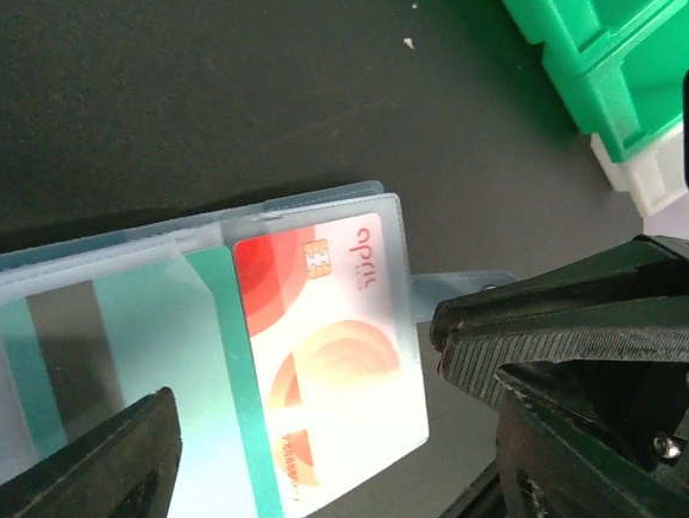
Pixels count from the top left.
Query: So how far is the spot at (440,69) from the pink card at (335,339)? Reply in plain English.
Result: The real-world distance between the spot at (440,69) and the pink card at (335,339) is approximately 14.3 centimeters.
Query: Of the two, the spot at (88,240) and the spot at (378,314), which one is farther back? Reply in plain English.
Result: Ranking the spot at (88,240) and the spot at (378,314) by depth, the farther comes out as the spot at (378,314).
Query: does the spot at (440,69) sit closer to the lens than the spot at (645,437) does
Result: no
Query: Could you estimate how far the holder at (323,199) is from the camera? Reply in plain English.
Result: The estimated depth of the holder at (323,199) from the camera is 15.8 centimeters.
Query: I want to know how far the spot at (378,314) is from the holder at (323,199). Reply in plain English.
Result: In the real scene, the spot at (378,314) and the holder at (323,199) are separated by 4.3 centimeters, point to point.
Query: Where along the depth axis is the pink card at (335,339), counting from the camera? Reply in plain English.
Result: Relative to the camera, the pink card at (335,339) sits at a depth of 14.6 centimeters.
